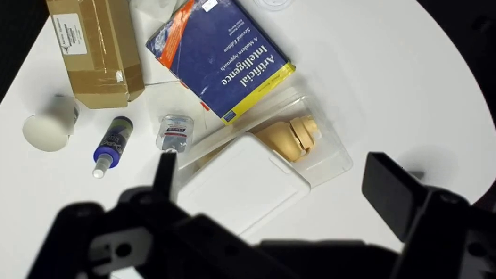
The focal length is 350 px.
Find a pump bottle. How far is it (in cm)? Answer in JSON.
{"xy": [175, 133], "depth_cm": 72.0}
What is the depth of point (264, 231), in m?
0.950
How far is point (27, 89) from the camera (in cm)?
75.8
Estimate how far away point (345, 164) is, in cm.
72.3
